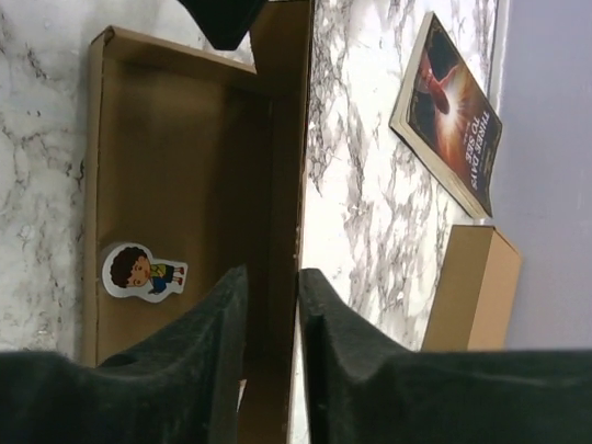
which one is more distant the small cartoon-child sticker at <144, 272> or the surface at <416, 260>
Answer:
The surface at <416, 260>.
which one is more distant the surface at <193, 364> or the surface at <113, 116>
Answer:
The surface at <113, 116>.
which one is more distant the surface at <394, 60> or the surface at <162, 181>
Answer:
The surface at <394, 60>.
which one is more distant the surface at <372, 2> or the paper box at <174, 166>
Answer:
The surface at <372, 2>.
